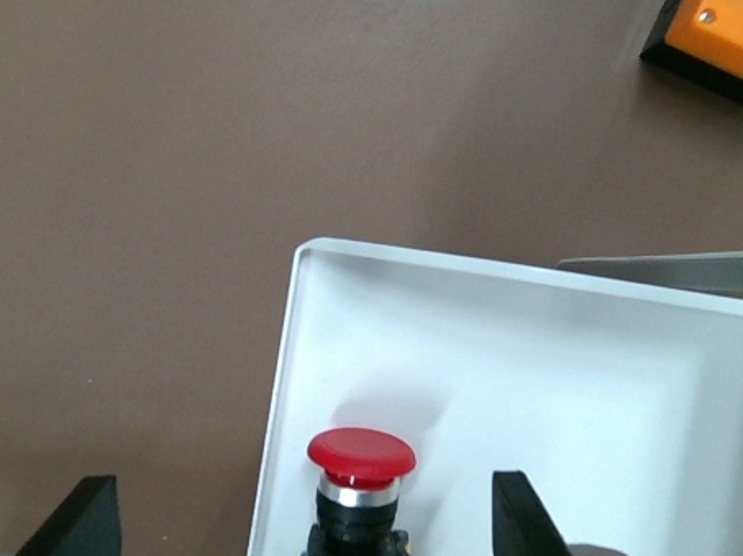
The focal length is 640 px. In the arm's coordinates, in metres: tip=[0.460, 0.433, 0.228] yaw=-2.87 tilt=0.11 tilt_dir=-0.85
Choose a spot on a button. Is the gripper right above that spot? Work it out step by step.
Button: pixel (358, 517)
Spot straight below the gripper: (325, 410)
Gap right in the image ≈ 0.012 m
Gap up in the image ≈ -0.032 m
Image right, in the arm's axes = (cos(yaw), sin(yaw)) = (cos(-2.87), sin(-2.87)) = (-0.963, -0.268)
Image up, in the arm's axes = (-sin(yaw), cos(yaw)) = (0.268, -0.963)
Move = gap right · image right + gap up · image up = 0.012 · (-0.963, -0.268) + (-0.032) · (0.268, -0.963) = (-0.020, 0.028) m
New position = tip + move = (0.460, 0.433) + (-0.020, 0.028) = (0.440, 0.461) m
Distance to move = √((-0.020)² + 0.028²) = 0.034 m
Lined up (within 0.02 m)? 0.034 ≥ 0.02, so no
